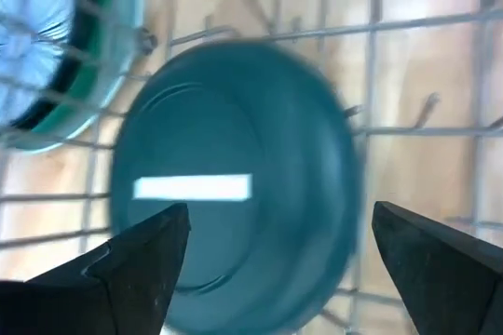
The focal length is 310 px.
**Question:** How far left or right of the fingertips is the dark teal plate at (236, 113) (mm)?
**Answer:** 24 mm to the left

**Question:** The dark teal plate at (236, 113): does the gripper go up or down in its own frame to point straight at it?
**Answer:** up

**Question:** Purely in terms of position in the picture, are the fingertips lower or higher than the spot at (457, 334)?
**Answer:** higher

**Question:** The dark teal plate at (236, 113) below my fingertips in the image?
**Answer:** no

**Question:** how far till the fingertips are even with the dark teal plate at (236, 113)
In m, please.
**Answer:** 0.067 m

